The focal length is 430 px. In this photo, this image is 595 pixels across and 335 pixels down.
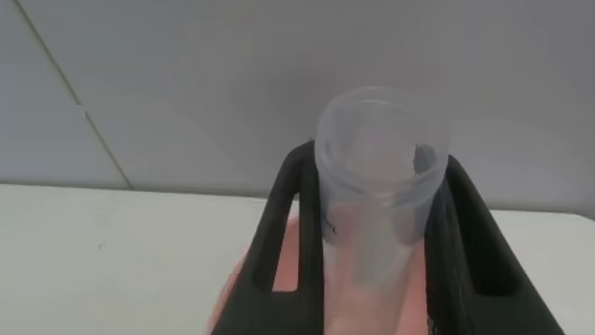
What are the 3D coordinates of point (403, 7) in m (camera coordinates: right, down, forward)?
(0.056, -0.084, 0.221)

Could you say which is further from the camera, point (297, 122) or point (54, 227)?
point (54, 227)

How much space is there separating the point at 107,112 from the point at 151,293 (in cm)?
13.2

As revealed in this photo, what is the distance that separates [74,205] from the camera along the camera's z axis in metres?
0.372

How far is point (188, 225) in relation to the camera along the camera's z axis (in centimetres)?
34.2

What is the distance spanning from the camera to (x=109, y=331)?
0.945ft

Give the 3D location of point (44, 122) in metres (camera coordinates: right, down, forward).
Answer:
(-0.189, -0.033, 0.336)

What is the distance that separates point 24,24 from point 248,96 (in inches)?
5.52

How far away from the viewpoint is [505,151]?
27.7 cm

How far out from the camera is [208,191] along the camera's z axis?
36.4 centimetres

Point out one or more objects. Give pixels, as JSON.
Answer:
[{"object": "emptied clear test tube", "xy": [380, 187]}]

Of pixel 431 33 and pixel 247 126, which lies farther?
pixel 247 126

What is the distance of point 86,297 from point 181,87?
0.531ft

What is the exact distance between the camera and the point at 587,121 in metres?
0.249

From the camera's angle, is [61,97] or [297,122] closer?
[297,122]

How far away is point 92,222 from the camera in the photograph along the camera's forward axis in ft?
1.171

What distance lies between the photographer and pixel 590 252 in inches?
11.12
